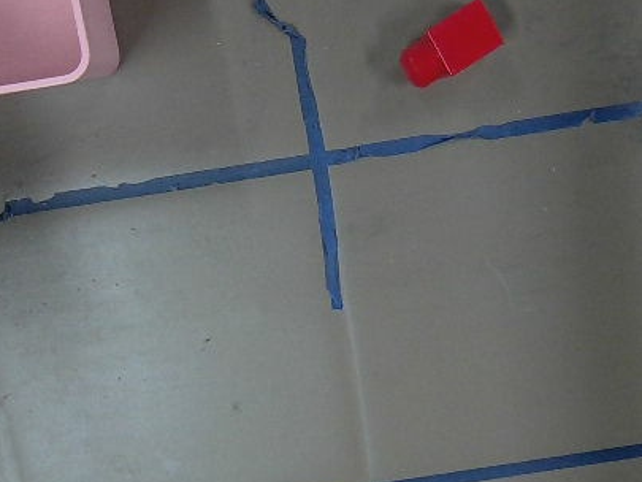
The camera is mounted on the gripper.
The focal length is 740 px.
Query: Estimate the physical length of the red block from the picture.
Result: around 60 millimeters
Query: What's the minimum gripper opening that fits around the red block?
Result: Close to 33 millimeters.
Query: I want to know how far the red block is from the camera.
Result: The depth is 437 millimeters.
